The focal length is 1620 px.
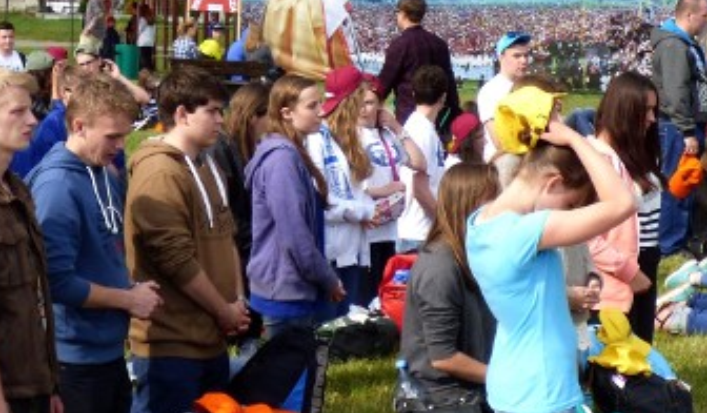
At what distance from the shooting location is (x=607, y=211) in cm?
563

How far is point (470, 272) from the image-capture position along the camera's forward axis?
658 centimetres

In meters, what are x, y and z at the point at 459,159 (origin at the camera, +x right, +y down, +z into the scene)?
(0.72, -0.32, 10.95)

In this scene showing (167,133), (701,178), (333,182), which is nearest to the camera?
(167,133)

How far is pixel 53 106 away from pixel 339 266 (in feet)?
7.05

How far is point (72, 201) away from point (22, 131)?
0.77 meters

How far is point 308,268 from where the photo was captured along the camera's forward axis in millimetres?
8307

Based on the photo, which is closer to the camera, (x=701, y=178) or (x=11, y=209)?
(x=11, y=209)

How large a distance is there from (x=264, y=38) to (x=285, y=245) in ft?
72.4

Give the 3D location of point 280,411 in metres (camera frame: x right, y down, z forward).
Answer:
(-0.35, 0.98, 7.73)

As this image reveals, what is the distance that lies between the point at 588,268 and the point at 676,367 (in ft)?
7.49

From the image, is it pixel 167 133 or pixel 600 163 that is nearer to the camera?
pixel 600 163

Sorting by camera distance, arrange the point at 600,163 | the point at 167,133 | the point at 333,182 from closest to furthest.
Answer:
the point at 600,163, the point at 167,133, the point at 333,182

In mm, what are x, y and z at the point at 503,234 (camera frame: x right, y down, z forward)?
(539, 102, 5802)

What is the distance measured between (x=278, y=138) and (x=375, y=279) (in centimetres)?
281

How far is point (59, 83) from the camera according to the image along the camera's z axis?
10.1 meters

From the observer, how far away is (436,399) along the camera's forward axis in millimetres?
6693

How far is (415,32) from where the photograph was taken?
13.9 metres

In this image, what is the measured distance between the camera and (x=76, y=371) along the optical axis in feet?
22.8

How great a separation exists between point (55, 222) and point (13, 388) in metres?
0.97

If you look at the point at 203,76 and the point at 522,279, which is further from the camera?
the point at 203,76

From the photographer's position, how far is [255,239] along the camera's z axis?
335 inches

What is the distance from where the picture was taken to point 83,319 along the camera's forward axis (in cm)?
685
